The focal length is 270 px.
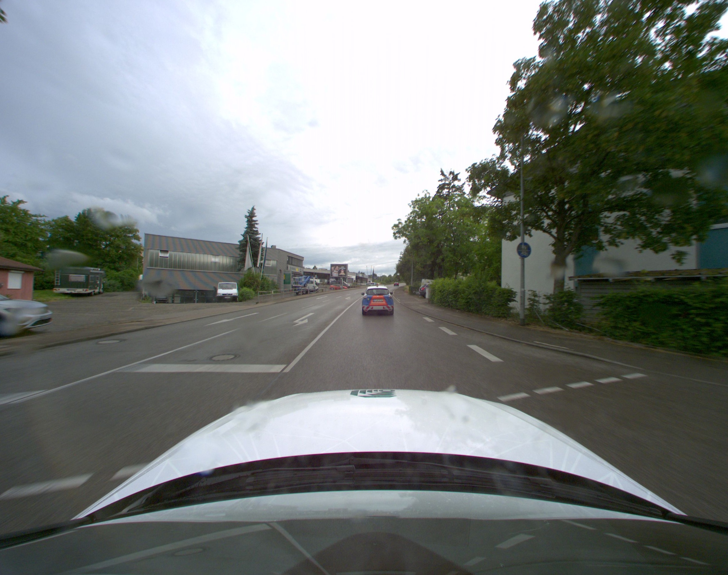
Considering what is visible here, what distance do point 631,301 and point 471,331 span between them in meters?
4.17

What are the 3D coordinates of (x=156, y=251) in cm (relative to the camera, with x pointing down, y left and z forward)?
(-440, 2787, 3562)

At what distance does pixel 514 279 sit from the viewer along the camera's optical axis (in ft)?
54.3

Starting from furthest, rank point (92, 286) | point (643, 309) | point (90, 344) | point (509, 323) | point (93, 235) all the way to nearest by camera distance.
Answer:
1. point (93, 235)
2. point (92, 286)
3. point (509, 323)
4. point (90, 344)
5. point (643, 309)

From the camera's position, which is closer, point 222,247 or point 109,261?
point 222,247

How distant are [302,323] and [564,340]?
8.89 metres

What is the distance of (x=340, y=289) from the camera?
4989cm

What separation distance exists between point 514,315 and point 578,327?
257cm

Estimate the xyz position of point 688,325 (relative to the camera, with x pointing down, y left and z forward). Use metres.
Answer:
(0.91, -7.43, 6.34)

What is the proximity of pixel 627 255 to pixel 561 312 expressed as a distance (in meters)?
6.73

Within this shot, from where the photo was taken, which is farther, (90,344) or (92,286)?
(92,286)

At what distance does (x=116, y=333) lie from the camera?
29.4 ft

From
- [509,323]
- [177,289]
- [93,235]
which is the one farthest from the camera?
[93,235]

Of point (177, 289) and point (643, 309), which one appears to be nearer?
point (643, 309)

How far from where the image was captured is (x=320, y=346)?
23.4 ft

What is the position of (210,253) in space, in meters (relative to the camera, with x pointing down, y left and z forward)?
(-4.52, 22.68, 39.04)

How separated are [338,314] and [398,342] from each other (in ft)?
25.1

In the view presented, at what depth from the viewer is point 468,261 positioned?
3471cm

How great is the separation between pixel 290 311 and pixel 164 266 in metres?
30.0

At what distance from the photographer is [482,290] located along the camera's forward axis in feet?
43.9

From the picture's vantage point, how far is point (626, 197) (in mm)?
8243

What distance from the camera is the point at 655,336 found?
6.82 metres

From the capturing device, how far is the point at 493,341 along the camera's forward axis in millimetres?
7415
